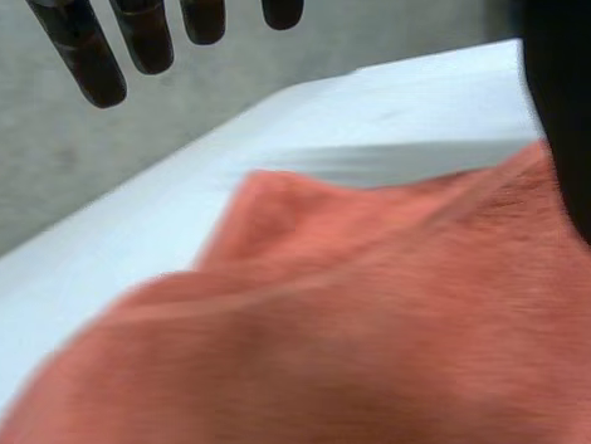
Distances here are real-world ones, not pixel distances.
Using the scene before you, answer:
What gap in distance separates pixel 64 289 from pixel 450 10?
4.275ft

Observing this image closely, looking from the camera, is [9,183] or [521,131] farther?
[9,183]

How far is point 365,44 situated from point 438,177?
85.1 cm

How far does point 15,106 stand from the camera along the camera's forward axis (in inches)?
24.93

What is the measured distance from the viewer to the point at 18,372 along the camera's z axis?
1.117 feet

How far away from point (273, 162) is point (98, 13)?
14.75 inches

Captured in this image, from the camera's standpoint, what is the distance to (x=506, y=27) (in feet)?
5.349

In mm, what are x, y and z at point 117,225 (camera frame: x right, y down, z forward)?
(-201, 4, 557)

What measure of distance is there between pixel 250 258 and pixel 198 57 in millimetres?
596

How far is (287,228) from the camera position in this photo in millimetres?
349

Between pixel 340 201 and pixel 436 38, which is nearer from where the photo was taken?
pixel 340 201

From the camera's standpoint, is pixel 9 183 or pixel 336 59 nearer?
pixel 9 183

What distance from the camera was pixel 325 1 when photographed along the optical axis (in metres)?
1.018

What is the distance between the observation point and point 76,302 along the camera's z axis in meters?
0.409

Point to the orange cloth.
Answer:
(335, 374)

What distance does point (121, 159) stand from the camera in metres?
0.738

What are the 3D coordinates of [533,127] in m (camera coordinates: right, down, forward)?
(0.190, -0.075, 0.390)

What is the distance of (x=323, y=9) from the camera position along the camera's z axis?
101.7 cm
